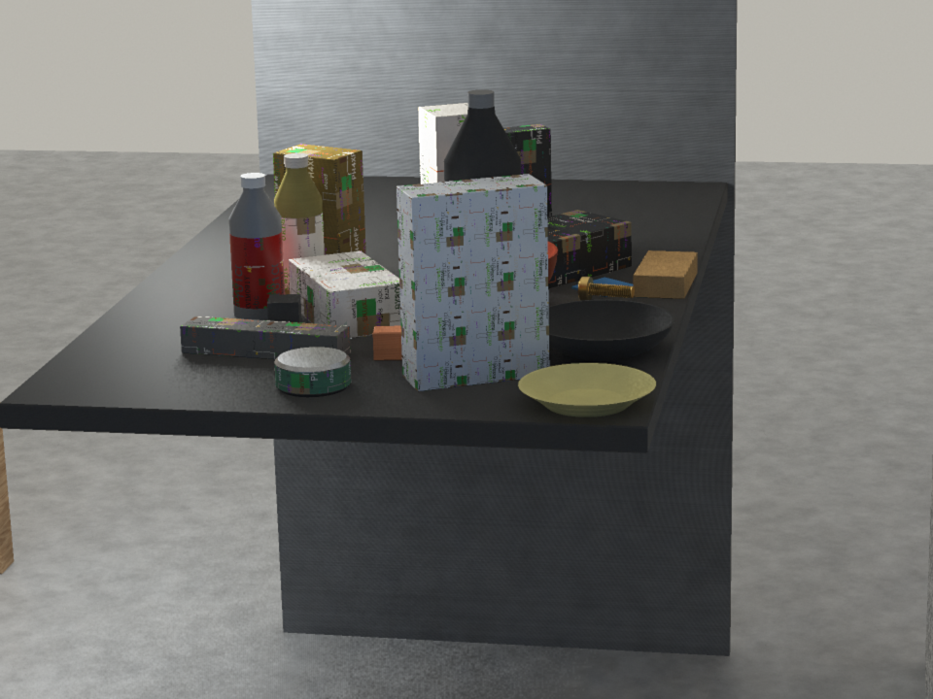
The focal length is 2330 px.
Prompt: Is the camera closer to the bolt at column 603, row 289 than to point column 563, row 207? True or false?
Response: true

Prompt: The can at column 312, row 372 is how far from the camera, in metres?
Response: about 2.58 metres

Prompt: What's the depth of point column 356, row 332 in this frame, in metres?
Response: about 2.81 metres

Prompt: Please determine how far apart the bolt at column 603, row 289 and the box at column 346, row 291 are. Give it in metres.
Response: about 0.34 metres

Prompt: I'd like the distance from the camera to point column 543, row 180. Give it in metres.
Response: about 3.16 metres

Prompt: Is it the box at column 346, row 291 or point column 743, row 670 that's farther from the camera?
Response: point column 743, row 670

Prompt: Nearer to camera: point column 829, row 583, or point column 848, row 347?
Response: point column 829, row 583

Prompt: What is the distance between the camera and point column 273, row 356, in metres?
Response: about 2.73 metres

